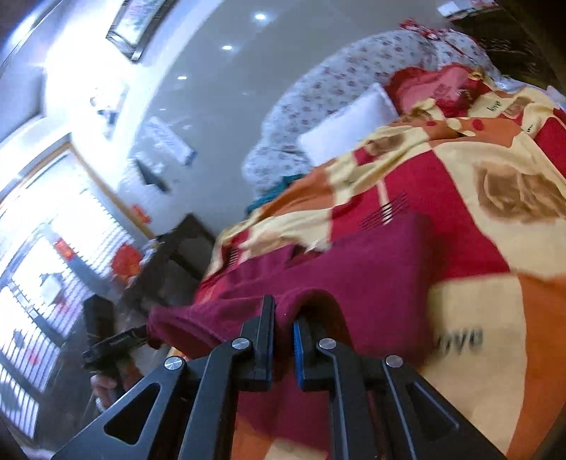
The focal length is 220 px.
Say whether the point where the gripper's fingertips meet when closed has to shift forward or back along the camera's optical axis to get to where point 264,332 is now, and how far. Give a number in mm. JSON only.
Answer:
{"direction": "back", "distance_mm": 45}

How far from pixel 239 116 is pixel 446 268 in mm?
1348

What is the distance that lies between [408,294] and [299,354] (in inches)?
5.24

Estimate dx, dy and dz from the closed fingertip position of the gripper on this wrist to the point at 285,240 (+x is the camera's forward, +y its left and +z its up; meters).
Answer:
(0.343, -0.014, 0.045)

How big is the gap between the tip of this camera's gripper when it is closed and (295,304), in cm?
3.4

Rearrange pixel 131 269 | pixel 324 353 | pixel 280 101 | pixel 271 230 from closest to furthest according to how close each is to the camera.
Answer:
pixel 324 353, pixel 271 230, pixel 280 101, pixel 131 269

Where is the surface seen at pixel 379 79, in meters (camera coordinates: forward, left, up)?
(0.562, -0.370, 0.603)

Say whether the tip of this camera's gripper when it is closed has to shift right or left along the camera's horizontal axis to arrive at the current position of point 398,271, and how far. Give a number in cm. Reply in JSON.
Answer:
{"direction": "right", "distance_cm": 11.0}

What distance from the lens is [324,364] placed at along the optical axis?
0.225ft

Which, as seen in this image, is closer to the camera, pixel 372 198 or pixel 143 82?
pixel 372 198

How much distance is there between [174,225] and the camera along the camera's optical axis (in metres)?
2.080

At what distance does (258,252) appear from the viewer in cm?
50.4

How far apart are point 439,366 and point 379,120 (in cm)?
70.9

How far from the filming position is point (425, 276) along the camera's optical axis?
0.163 meters

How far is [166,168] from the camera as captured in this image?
161.2cm

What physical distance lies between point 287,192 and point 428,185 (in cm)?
37.8

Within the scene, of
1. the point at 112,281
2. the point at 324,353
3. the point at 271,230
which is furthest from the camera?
the point at 112,281

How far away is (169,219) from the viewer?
6.707 ft

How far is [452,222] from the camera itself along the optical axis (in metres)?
0.209

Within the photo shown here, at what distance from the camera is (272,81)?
95.7 centimetres

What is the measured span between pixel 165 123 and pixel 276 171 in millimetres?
1092

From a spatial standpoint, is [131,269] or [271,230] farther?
[131,269]

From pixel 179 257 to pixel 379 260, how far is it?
251.8cm

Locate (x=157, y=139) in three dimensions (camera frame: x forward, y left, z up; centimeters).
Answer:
(143.3, 99.3, 85.3)

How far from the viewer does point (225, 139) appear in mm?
1296

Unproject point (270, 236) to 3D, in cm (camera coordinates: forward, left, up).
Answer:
(51.2, 2.0, 1.8)

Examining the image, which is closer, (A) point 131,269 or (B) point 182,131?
(B) point 182,131
